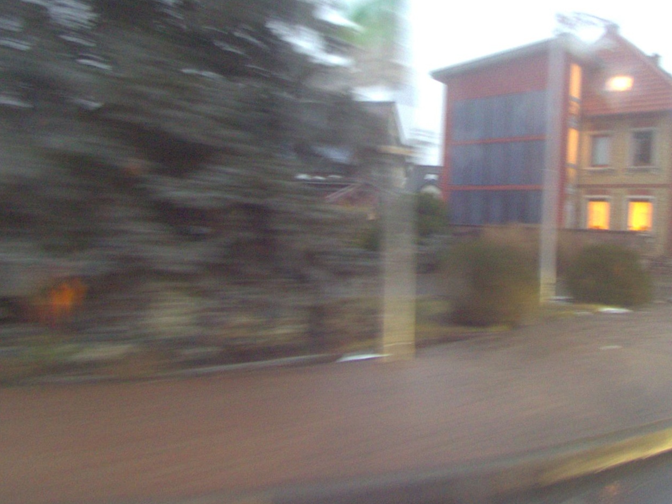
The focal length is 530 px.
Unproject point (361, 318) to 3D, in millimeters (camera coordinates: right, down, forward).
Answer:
(366, 886, 7409)

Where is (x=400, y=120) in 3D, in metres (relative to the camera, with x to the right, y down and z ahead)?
(0.66, -1.28, 5.33)

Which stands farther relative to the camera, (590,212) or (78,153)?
(590,212)

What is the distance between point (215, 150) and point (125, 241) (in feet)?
5.31

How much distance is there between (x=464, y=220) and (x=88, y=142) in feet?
73.1

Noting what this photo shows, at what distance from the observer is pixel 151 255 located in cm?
666

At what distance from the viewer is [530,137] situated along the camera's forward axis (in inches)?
945

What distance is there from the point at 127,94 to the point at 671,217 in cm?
2341

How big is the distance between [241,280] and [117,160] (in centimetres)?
229

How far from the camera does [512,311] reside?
783 centimetres

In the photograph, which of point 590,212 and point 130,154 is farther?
point 590,212

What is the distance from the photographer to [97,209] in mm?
6851

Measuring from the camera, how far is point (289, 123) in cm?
788

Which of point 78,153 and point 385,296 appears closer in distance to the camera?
point 78,153

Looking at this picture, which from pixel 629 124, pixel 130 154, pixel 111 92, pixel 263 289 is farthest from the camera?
pixel 629 124

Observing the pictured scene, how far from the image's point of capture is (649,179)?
2277cm

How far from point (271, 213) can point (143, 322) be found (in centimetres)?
197

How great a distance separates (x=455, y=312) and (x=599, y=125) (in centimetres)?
2036

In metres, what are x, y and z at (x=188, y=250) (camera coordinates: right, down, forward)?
(-1.86, -0.01, 7.05)

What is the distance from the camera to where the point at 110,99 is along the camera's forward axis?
607 centimetres

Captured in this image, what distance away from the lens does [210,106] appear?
249 inches

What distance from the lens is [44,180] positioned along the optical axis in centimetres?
602

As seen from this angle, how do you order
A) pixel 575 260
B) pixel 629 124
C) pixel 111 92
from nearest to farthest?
pixel 111 92
pixel 575 260
pixel 629 124
